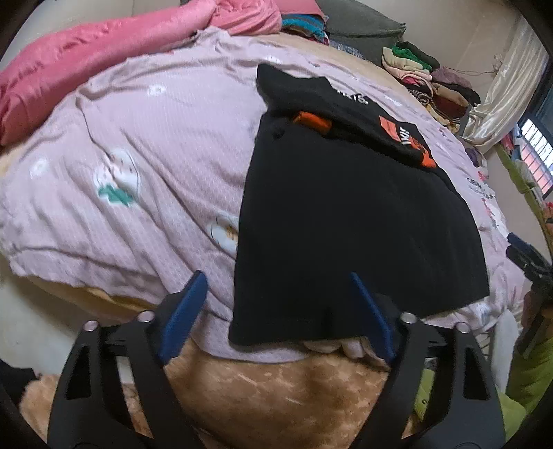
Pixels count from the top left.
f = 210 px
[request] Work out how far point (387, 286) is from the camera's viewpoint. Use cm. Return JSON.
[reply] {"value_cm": 16.3}
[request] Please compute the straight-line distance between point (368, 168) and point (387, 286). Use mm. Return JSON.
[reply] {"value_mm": 140}
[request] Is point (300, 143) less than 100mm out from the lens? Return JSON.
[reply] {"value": false}
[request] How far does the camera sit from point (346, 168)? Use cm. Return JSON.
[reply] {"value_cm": 21.7}
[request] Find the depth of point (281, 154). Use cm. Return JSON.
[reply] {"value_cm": 18.4}
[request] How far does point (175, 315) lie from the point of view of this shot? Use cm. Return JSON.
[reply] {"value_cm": 7.2}
